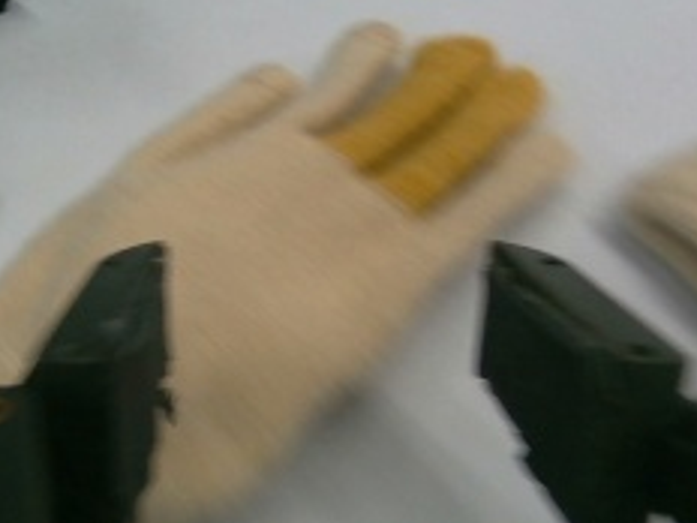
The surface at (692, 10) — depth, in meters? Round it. 0.22 m
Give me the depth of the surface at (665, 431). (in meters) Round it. 0.07 m
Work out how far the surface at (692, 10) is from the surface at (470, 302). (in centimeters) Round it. 13 cm
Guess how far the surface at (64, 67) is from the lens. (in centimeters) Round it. 21 cm
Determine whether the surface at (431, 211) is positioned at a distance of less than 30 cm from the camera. yes
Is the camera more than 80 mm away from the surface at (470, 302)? yes
